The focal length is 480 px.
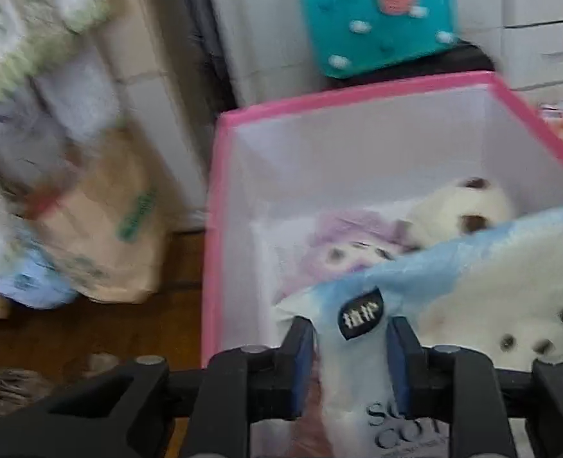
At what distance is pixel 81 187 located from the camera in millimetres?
981

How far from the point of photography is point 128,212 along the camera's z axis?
1097 millimetres

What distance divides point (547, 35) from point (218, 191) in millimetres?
1195

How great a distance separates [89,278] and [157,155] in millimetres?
418

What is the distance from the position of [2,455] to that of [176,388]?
45mm

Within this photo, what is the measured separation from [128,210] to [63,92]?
1.097ft

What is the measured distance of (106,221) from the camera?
103.1 centimetres

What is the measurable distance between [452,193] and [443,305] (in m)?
0.145

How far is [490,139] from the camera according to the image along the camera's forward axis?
1.120 ft

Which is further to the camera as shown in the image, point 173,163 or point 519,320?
point 173,163

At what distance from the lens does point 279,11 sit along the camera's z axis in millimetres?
999

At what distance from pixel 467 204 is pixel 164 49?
1.065 meters

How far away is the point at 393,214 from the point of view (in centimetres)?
38.6

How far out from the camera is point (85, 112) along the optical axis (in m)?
1.100

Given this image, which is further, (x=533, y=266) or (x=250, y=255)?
(x=250, y=255)

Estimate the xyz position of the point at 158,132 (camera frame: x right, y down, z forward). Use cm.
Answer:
(-34.1, -26.1, 127.2)

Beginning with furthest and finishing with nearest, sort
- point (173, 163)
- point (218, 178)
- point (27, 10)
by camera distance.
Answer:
point (173, 163), point (27, 10), point (218, 178)

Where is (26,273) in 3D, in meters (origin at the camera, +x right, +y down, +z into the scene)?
(-0.646, 0.112, 1.087)

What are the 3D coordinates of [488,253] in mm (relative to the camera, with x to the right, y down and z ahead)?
(73, 9, 159)

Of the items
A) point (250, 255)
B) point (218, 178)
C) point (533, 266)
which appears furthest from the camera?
point (250, 255)

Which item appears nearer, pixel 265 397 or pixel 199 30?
pixel 265 397

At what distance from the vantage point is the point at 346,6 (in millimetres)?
824

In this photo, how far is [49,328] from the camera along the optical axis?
132.9cm
